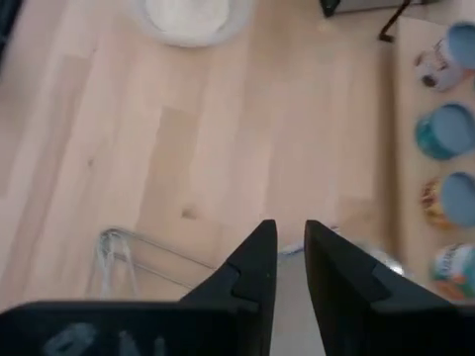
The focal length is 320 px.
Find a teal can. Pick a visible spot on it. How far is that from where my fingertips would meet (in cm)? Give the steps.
Where the fingertips would meet: at (288, 232), depth ~ 10.9 cm
Teal can: at (447, 129), depth ~ 37.8 cm
Ahead = object depth - fingertip depth = 37.8 - 10.9 = 26.9 cm
Right of the fingertips ~ 21.6 cm
Down from the fingertips ~ -7.6 cm
Total distance = sqrt(ahead**2 + right**2 + down**2) = sqrt(26.9**2 + 21.6**2 + (-7.6)**2) = 35.3 cm
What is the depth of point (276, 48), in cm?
44.0
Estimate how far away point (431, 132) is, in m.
0.374
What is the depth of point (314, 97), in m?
0.436
